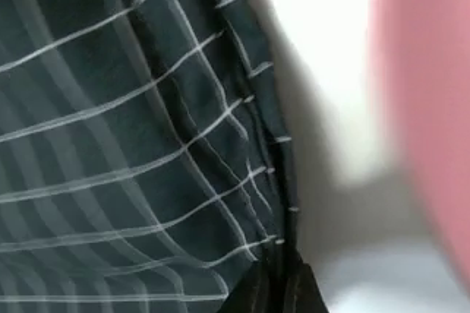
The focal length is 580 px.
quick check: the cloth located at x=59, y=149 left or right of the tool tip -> left
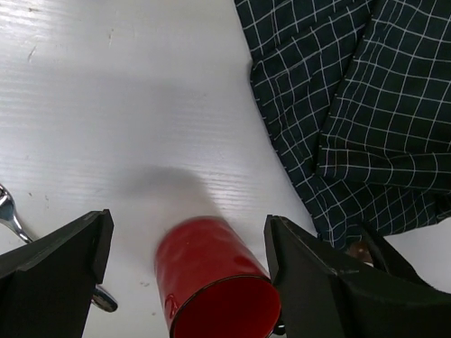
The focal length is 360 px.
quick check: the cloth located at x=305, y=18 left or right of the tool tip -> right
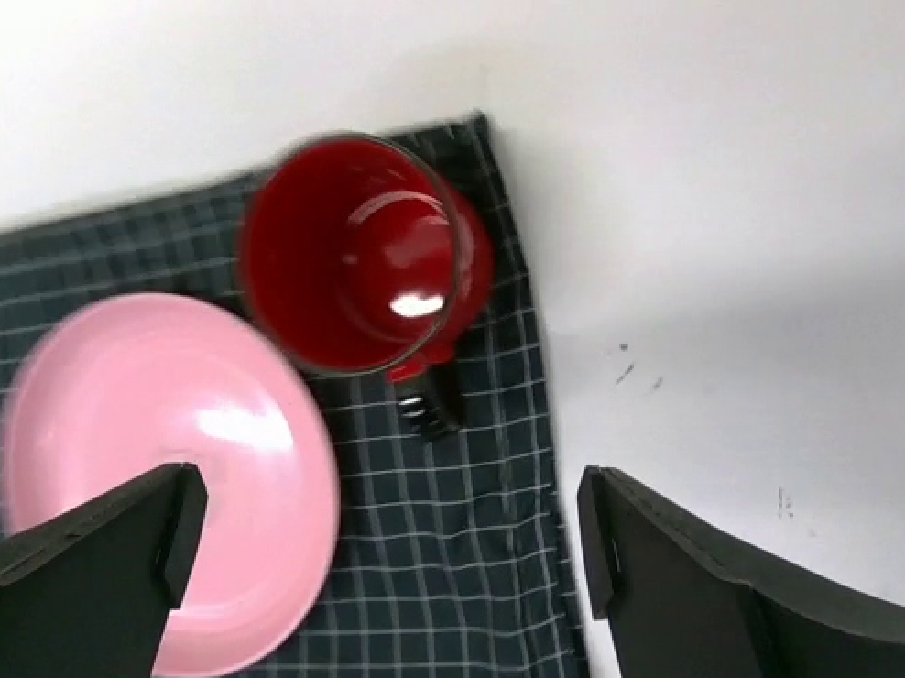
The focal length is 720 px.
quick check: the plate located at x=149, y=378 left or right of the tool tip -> left
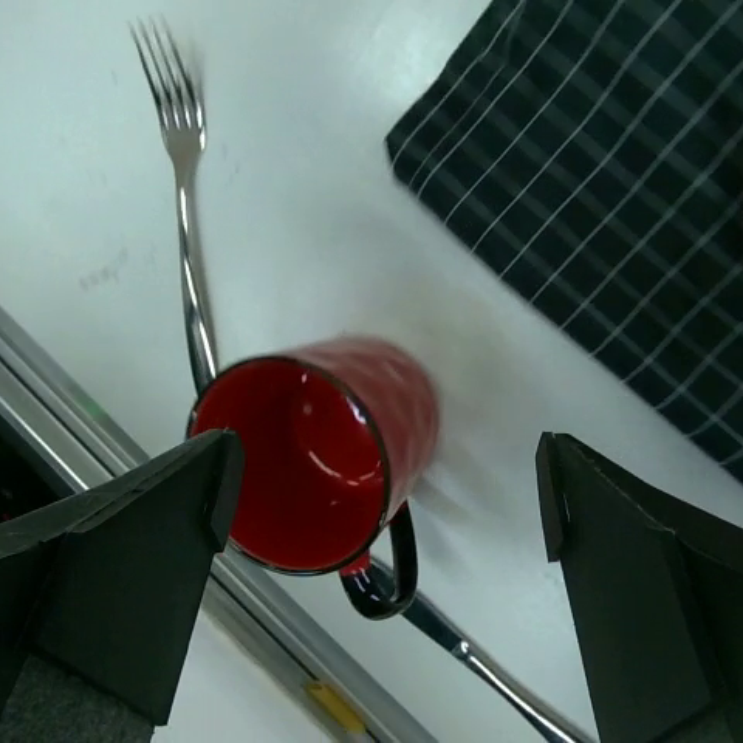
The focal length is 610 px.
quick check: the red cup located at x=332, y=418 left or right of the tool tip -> left
